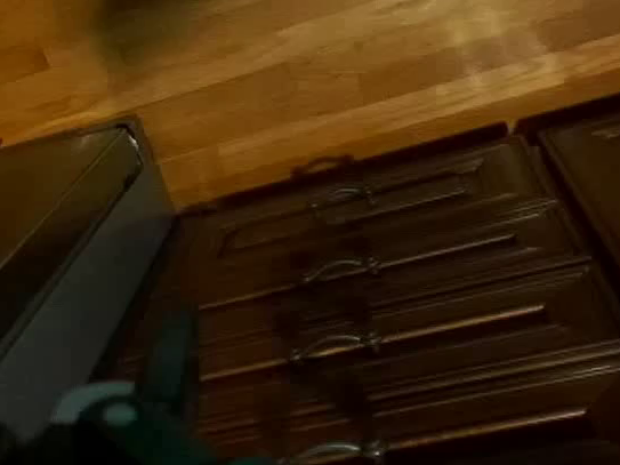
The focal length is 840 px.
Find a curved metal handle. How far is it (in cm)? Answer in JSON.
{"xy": [337, 342], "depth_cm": 83.2}
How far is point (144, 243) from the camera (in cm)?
125.7
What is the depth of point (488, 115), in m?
1.31
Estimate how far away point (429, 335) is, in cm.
79.2
